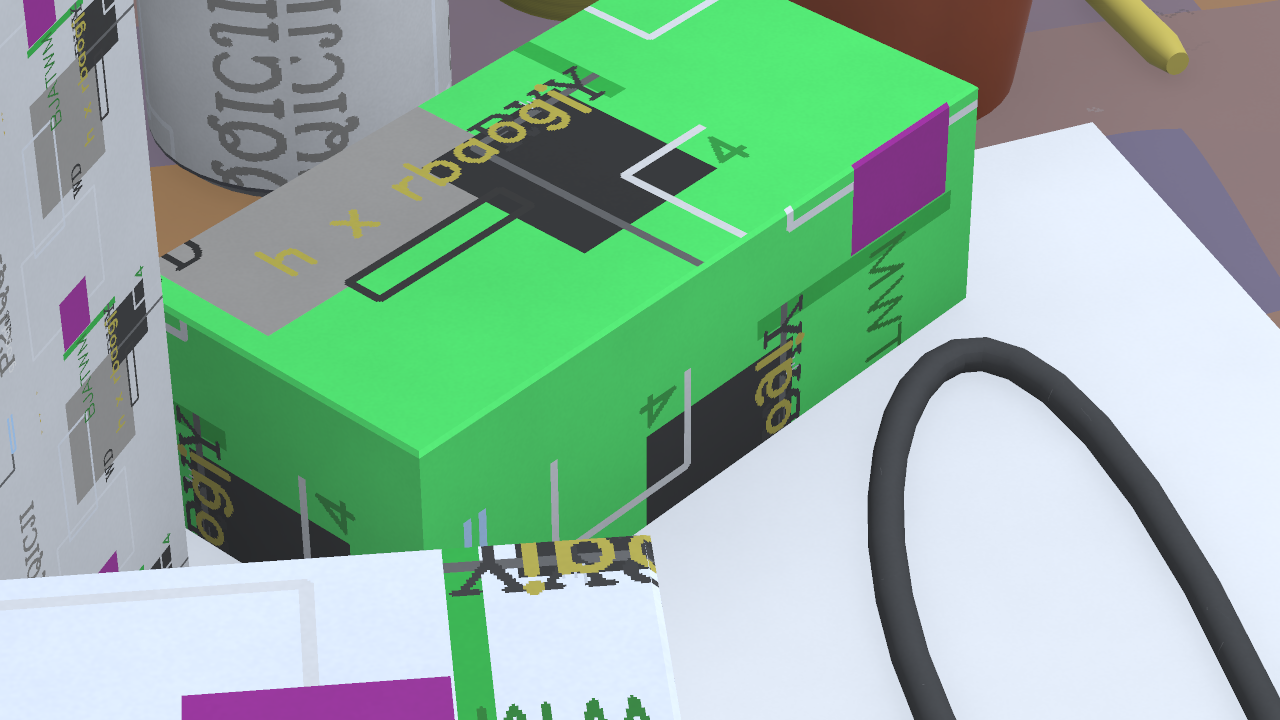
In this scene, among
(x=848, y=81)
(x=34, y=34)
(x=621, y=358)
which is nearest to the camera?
(x=34, y=34)

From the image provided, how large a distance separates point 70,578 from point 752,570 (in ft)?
1.06

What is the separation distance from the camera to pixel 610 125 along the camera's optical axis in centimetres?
72.9

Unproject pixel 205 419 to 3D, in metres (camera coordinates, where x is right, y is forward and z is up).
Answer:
(-0.079, 0.690, -0.011)

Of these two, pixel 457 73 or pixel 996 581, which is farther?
pixel 457 73

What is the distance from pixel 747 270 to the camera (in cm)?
70.3

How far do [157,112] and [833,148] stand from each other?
0.16m

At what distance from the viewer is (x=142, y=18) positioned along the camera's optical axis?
2.618 feet

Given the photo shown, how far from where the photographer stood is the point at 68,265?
604 millimetres

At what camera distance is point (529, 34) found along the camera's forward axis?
0.86m

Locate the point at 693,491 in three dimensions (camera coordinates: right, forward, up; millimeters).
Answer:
(10, 721, -25)

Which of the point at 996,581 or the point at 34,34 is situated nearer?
the point at 34,34

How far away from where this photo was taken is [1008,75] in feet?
2.73

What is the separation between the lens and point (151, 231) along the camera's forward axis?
62.9cm

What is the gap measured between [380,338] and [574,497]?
47 mm

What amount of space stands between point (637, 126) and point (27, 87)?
0.18 meters

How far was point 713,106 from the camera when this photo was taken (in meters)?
0.73

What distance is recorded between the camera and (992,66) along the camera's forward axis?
0.82m

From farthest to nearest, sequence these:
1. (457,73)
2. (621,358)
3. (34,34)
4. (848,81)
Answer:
(457,73)
(848,81)
(621,358)
(34,34)

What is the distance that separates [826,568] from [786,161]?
78 millimetres

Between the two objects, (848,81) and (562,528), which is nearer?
(562,528)

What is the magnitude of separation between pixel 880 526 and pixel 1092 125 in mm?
153

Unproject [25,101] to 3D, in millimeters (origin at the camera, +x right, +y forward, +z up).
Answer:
(-93, 577, 39)
